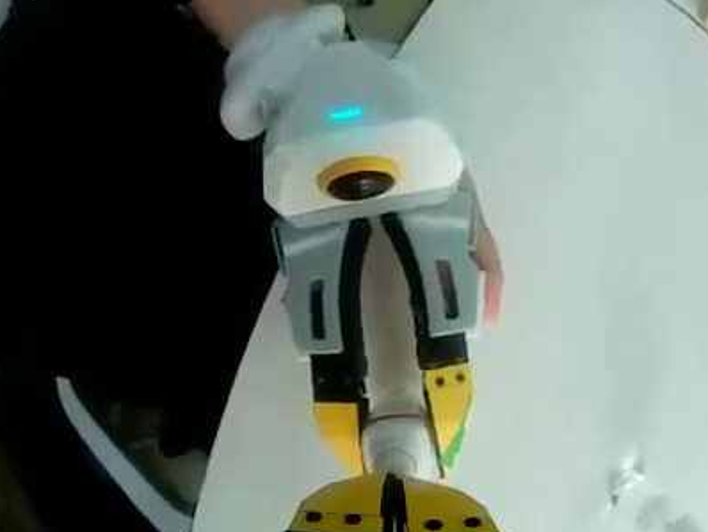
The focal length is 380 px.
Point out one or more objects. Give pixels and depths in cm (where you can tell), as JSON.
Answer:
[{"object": "bottle", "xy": [388, 324], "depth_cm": 23.4}, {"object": "cover", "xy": [659, 518]}]

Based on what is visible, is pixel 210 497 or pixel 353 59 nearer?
pixel 353 59

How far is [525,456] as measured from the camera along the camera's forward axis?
20.9 centimetres

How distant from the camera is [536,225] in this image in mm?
228

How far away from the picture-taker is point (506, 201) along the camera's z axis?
0.765 feet

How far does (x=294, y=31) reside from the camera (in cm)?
11.5

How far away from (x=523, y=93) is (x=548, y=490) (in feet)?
0.954

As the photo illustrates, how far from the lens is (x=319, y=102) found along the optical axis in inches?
4.14

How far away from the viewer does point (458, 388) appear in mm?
150

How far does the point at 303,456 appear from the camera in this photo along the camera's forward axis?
23.1 centimetres

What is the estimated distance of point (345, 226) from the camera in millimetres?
170

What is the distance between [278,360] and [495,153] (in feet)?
0.663

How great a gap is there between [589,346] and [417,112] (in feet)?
0.659

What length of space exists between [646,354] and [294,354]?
0.248m

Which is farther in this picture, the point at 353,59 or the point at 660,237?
the point at 660,237

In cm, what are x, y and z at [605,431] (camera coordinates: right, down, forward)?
(17.2, 11.4, 20.1)

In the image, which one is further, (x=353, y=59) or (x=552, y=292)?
(x=552, y=292)

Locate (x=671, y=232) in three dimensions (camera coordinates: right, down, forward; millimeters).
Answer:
(237, -32, 211)
